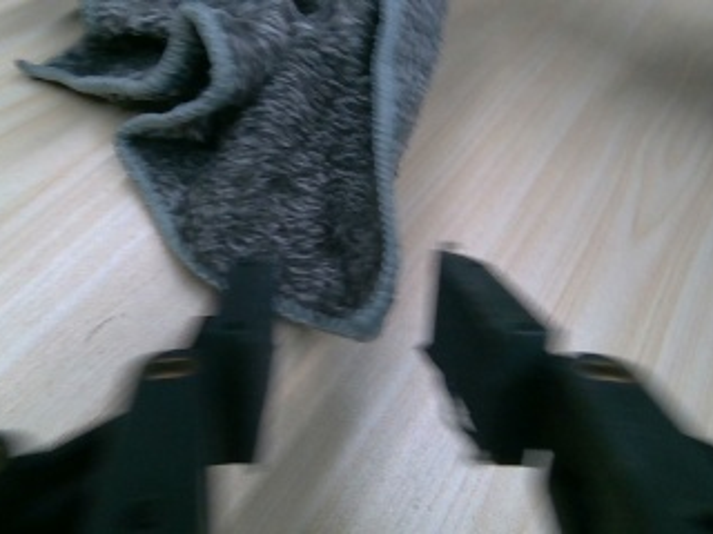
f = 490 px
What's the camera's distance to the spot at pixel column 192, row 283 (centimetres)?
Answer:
13.6 centimetres
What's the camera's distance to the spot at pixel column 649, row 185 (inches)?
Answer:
8.1 inches
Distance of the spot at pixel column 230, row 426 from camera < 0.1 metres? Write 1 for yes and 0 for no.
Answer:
1
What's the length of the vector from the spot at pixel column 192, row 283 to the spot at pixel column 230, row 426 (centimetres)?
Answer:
7.2 centimetres
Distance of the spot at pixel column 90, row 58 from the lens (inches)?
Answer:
6.4 inches
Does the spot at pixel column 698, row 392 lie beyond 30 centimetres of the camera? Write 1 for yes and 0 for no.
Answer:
0
